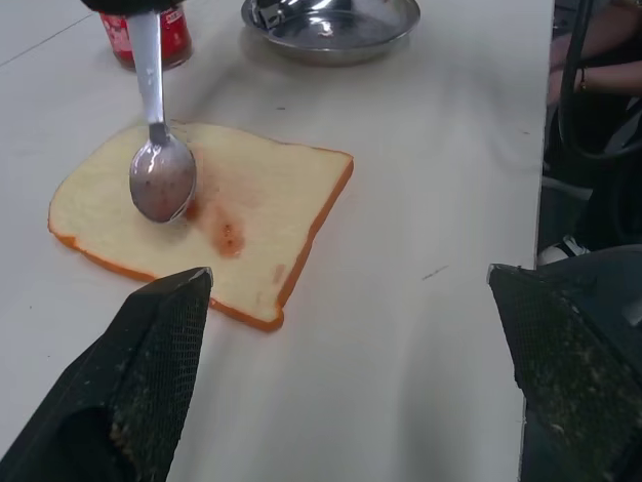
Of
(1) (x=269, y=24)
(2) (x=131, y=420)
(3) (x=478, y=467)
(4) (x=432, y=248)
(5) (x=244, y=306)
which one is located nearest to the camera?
(2) (x=131, y=420)

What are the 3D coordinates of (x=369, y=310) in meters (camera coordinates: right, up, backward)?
(0.022, -0.031, -0.182)

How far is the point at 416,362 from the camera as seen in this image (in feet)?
0.546

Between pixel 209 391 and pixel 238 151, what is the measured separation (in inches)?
5.59

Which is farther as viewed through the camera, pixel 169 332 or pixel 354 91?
pixel 354 91

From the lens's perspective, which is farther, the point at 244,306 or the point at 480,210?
the point at 480,210

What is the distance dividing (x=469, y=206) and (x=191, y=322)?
17.9cm

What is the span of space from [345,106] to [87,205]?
0.174 meters

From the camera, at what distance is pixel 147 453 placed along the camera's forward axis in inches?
2.51

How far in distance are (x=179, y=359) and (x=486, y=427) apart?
0.409 feet

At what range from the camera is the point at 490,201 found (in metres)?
0.226

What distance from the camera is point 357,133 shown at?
26.2 cm

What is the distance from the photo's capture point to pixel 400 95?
0.960 feet

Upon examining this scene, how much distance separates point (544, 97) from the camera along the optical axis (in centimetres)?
29.3

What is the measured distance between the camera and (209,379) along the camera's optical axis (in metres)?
0.160

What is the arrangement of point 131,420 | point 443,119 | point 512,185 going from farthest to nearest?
point 443,119 > point 512,185 > point 131,420

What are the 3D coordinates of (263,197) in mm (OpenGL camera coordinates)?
(-31, 23, -218)

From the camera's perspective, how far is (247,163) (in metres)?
0.236

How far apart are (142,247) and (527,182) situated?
0.216 metres

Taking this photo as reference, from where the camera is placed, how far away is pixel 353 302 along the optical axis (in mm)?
185

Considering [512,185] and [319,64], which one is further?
[319,64]

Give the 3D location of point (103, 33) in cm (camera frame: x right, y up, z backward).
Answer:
(-19.3, 18.4, -35.4)

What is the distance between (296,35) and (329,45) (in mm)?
30
